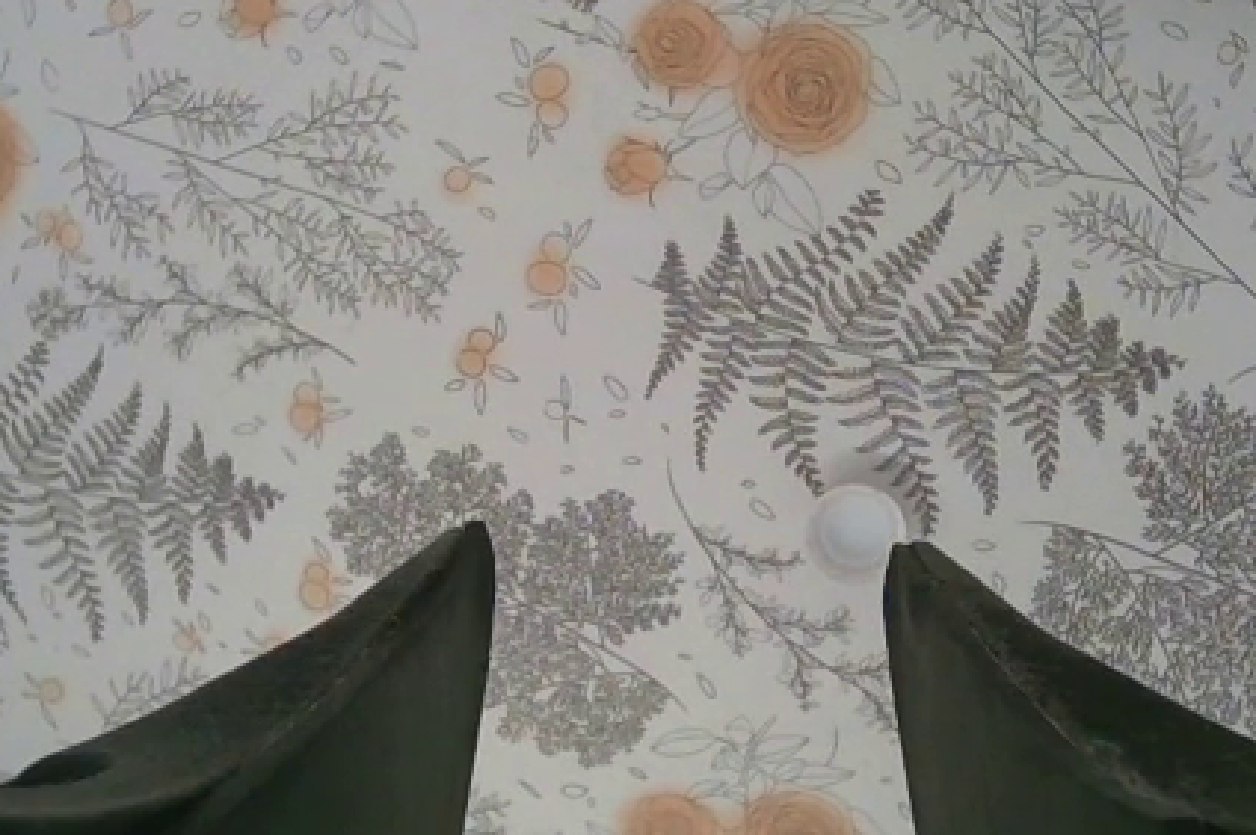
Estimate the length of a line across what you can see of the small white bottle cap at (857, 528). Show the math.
True size ≈ 2.8 cm
Edge pixels: (822, 564), (886, 499)
Apparent size = √((886 − 822)² + (564 − 499)²) = 91 px
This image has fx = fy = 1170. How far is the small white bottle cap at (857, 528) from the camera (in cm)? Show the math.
Distance = focal length × true size / apparent size = 1170 × 2.8 / 91 = 36.0 cm
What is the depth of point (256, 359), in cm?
38.8
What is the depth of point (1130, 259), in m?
0.339
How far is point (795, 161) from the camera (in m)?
0.353
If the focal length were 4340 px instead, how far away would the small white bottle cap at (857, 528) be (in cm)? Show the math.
Distance = focal length × true size / apparent size = 4340 × 2.8 / 91 = 133.5 cm
